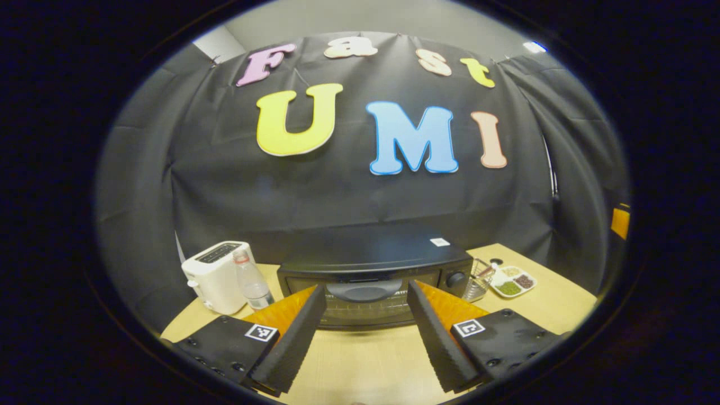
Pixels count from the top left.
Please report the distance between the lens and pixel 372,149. 61.7cm.
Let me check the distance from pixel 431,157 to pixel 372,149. 23.4cm.
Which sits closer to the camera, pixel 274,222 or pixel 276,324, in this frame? Pixel 276,324.
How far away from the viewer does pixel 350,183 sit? 62.9cm.
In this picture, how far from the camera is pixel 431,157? 63.6cm.
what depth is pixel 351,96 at 57.9cm.
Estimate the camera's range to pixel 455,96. 60.9cm.
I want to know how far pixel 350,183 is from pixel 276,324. 58.0cm.
